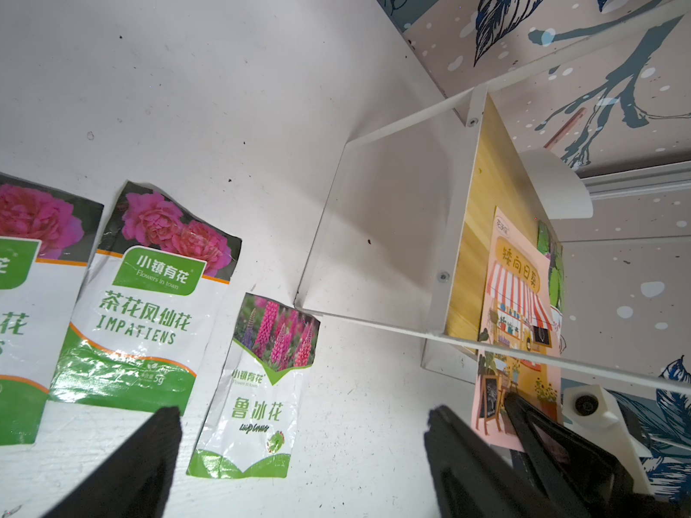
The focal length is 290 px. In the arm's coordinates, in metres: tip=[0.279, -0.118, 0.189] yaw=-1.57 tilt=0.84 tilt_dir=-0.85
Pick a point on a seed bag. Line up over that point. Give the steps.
Seed bag: at (249, 428)
Going straight down, the gripper lands at: (160, 330)
Error right in the picture ≈ 0.079 m
Error up in the picture ≈ -0.096 m
Picture right, in the arm's axes = (cos(yaw), sin(yaw)) = (cos(-1.57), sin(-1.57)) = (0.001, -1.000)
Picture up, in the arm's axes = (-sin(yaw), cos(yaw)) = (1.000, 0.001)
Move = error right × picture right + error up × picture up = 0.079 × (0.001, -1.000) + (-0.096) × (1.000, 0.001) = (-0.096, -0.079) m
New position = tip + move = (0.279, -0.118) + (-0.096, -0.079) = (0.183, -0.197) m
Distance to move = √((-0.096)² + (-0.079)²) = 0.124 m
Lined up to begin with (within 0.02 m)? 0.124 ≥ 0.02, so no
